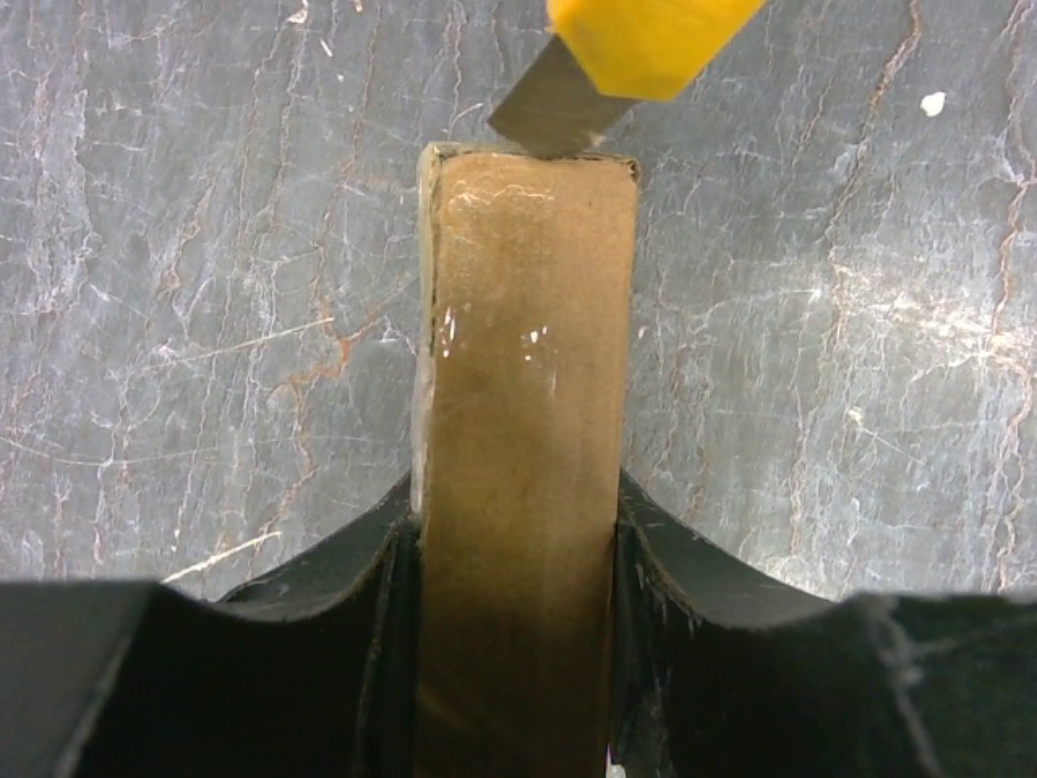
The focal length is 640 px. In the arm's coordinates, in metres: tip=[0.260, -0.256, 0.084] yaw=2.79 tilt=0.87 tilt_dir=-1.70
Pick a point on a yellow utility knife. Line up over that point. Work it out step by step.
Yellow utility knife: at (613, 55)
Spot straight below the gripper: (577, 439)
Error right in the picture ~ 0.031 m
Error up in the picture ~ 0.059 m
Picture right, in the arm's axes = (cos(yaw), sin(yaw)) = (cos(2.79), sin(2.79)) = (-0.939, 0.344)
Picture up, in the arm's axes = (-sin(yaw), cos(yaw)) = (-0.344, -0.939)
Move = error right * picture right + error up * picture up = 0.031 * (-0.939, 0.344) + 0.059 * (-0.344, -0.939) = (-0.049, -0.045) m
Target = tip + move = (0.260, -0.256) + (-0.049, -0.045) = (0.211, -0.301) m
Length of the move = sqrt((-0.049)**2 + (-0.045)**2) = 0.067 m
Lined up already (within 0.02 m)? 0.067 >= 0.02, so no
